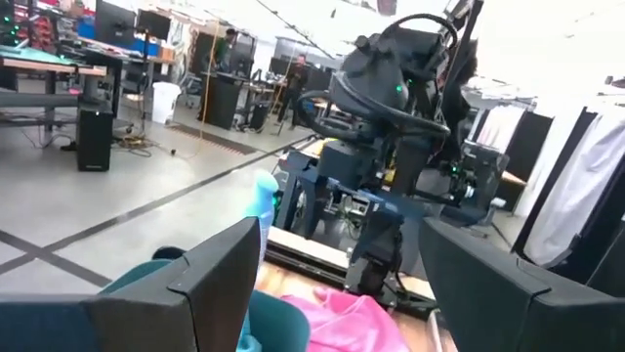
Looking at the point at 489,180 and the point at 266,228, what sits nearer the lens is the point at 266,228.
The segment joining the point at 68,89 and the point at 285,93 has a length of 3.27 metres.
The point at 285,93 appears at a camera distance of 5.77 metres.
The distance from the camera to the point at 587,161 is 2.92 metres.
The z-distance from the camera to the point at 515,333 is 0.07 metres.
